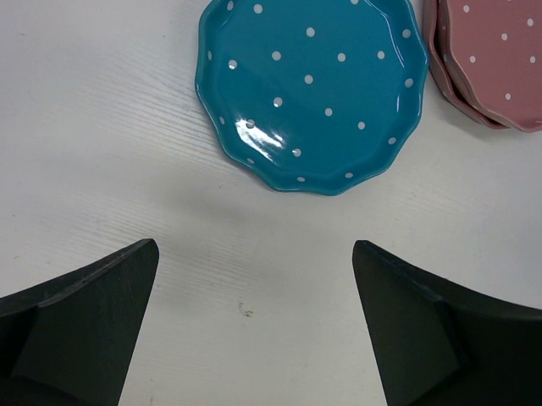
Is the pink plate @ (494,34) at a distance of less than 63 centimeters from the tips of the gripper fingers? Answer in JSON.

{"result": true}

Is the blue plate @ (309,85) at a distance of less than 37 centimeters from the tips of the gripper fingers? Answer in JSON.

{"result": true}

